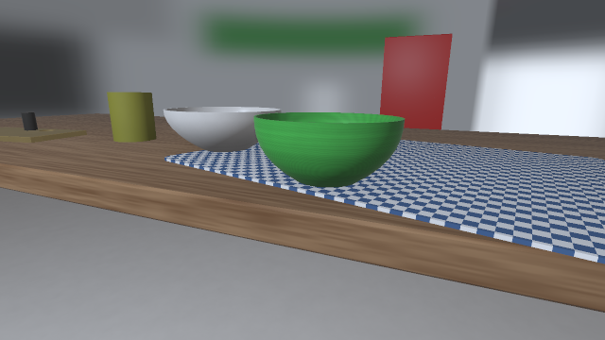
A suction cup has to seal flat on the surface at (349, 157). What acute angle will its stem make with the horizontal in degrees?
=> 25 deg
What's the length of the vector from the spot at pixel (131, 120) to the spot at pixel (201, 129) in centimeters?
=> 19 cm
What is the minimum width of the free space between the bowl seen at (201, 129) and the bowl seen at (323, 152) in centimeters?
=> 6 cm
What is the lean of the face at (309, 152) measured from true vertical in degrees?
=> 20 deg
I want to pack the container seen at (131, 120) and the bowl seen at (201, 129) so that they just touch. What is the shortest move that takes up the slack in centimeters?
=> 9 cm
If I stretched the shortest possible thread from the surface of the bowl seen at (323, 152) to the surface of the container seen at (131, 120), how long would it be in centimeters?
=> 28 cm
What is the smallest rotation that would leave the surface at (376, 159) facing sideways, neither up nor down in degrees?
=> 31 deg
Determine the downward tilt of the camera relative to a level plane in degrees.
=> 14 deg
